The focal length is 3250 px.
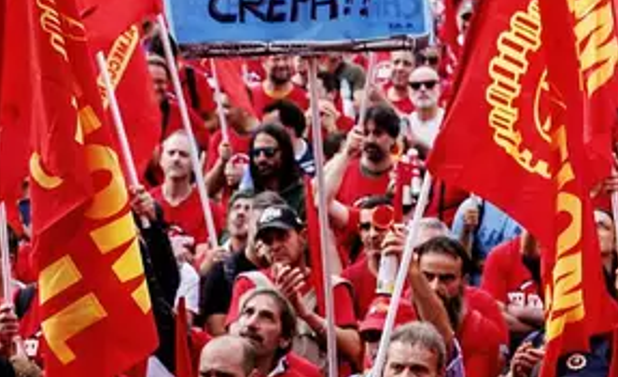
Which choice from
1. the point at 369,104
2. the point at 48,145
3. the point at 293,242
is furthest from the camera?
the point at 369,104

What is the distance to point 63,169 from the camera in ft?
33.7

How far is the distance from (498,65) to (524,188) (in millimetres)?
427

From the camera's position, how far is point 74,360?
33.8ft

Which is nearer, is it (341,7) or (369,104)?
(341,7)

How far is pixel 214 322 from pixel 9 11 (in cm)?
383

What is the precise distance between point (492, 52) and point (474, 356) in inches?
99.4

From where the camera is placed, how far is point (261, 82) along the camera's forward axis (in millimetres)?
20059

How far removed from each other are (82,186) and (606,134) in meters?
1.84

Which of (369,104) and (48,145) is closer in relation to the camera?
(48,145)

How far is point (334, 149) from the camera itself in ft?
60.4

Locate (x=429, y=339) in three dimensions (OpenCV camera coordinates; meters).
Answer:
(0.42, 0.52, 11.27)

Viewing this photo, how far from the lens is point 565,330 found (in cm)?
1041

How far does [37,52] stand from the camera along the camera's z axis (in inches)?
409

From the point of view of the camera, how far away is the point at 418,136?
18164 millimetres

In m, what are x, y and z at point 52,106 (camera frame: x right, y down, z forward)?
(-0.81, -0.26, 10.36)

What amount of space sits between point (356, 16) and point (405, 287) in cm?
184

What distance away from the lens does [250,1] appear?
11.5 metres

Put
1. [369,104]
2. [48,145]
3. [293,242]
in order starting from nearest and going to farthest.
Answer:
[48,145]
[293,242]
[369,104]

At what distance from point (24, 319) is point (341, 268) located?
5.71 ft

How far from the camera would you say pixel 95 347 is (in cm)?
1032

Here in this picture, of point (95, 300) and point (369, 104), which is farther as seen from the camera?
point (369, 104)

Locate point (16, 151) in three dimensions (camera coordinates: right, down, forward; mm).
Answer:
(-942, -118, 10479)
